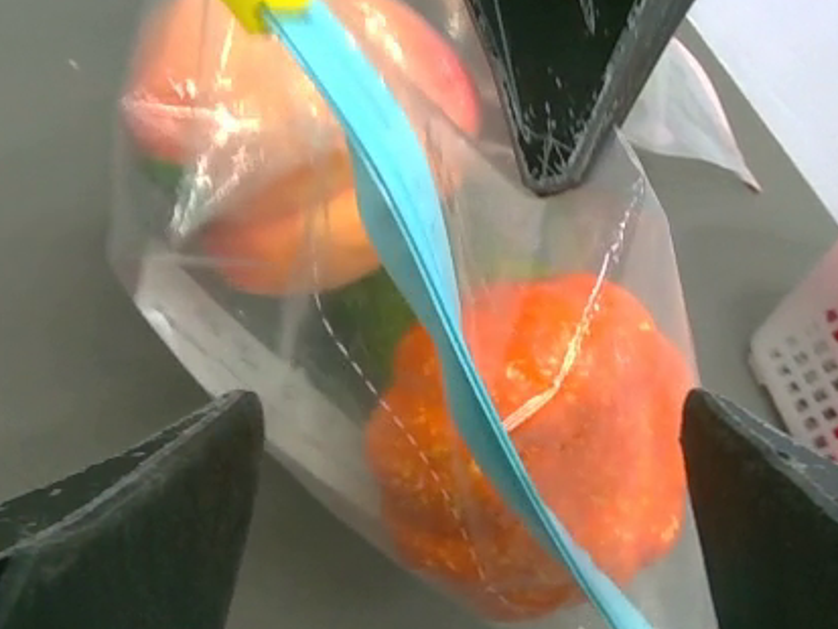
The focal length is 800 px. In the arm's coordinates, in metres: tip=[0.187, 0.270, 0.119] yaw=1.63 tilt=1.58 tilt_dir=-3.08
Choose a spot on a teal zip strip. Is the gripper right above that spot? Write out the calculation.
Teal zip strip: pixel (421, 264)
Spot straight below the gripper: (232, 585)
Gap right in the picture ≈ -0.028 m, after correcting for the viewing angle (in raw pixels, the point is right of the landing spot)
Gap up in the picture ≈ 0.003 m
Picture right, in the arm's axes = (cos(yaw), sin(yaw)) = (cos(1.63), sin(1.63)) = (-0.059, 0.998)
Picture up, in the arm's axes = (-sin(yaw), cos(yaw)) = (-0.998, -0.059)
Move = gap right × picture right + gap up × picture up = -0.028 × (-0.059, 0.998) + 0.003 × (-0.998, -0.059) = (-0.001, -0.028) m
Goal = tip + move = (0.187, 0.270) + (-0.001, -0.028) = (0.186, 0.242) m
Length of the move = √((-0.001)² + (-0.028)²) = 0.028 m
Lined up (within 0.02 m)? 0.028 ≥ 0.02, so no
